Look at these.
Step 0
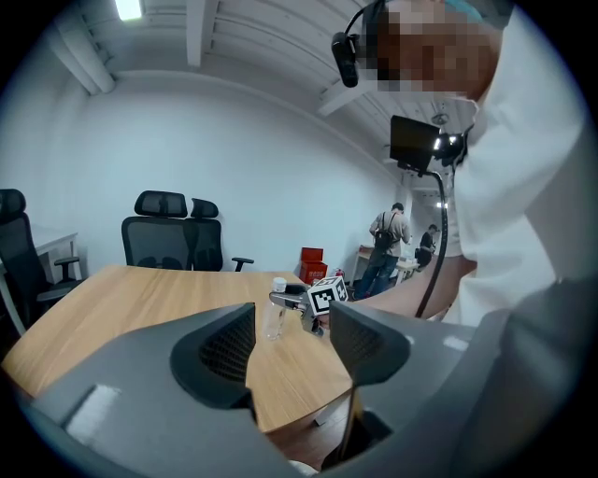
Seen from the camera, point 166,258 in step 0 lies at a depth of 83.4 cm.
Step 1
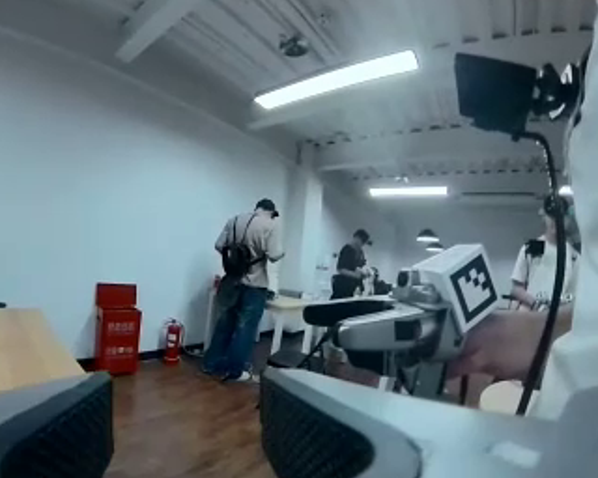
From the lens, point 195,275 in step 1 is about 216.2 cm away.
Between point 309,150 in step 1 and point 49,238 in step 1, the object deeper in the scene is point 309,150 in step 1.
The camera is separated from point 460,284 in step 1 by 28.2 cm.
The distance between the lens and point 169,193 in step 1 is 190.3 cm.
